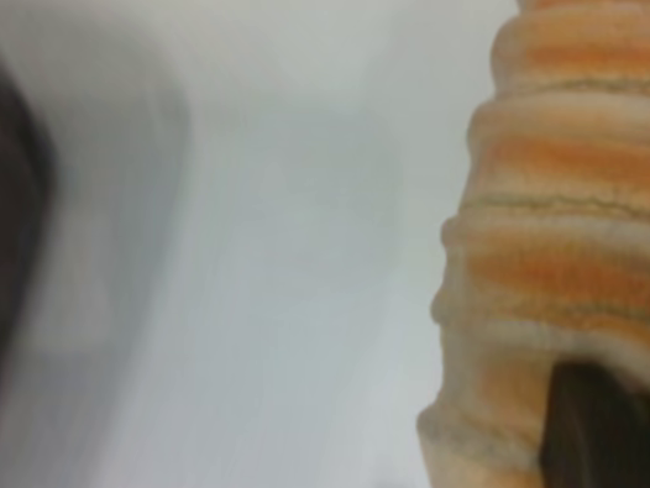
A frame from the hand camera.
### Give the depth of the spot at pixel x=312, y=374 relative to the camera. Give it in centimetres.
~22.5 centimetres

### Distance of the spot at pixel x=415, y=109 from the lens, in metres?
~0.221 metres

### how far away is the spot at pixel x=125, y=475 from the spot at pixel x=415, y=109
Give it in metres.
~0.142 metres

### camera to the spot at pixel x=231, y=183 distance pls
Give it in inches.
~9.1 inches

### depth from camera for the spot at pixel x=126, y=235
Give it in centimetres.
~23.7 centimetres

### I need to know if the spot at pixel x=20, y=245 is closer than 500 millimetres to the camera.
Yes

